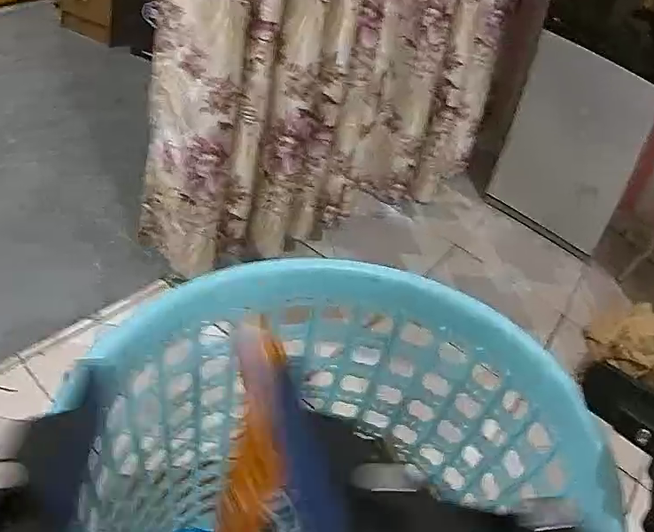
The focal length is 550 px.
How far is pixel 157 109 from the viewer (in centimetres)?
75.2

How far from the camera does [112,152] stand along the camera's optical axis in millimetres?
1254

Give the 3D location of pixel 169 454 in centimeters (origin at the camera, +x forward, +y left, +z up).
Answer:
(28.8, 8.4, -10.8)

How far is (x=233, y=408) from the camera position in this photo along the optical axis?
1.026ft

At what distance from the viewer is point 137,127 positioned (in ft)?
4.507

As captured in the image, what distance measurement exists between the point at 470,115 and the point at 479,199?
0.304m

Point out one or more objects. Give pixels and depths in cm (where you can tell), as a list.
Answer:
- orange snack wrapper (241, 528)
- floral curtain (321, 13): 72.0 cm

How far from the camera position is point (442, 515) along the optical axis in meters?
0.077

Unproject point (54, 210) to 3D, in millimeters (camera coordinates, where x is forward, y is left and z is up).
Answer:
(1038, 564, 115)

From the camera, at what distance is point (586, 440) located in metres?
0.231

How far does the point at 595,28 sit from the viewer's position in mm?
1099

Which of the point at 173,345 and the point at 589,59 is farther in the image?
the point at 589,59

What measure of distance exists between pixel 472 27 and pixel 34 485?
1123mm

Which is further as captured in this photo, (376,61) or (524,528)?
(376,61)

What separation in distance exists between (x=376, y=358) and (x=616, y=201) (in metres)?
1.192

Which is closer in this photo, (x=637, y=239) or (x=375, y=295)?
(x=375, y=295)

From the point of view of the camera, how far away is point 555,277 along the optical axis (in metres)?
1.268

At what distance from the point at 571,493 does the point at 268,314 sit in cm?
18.1
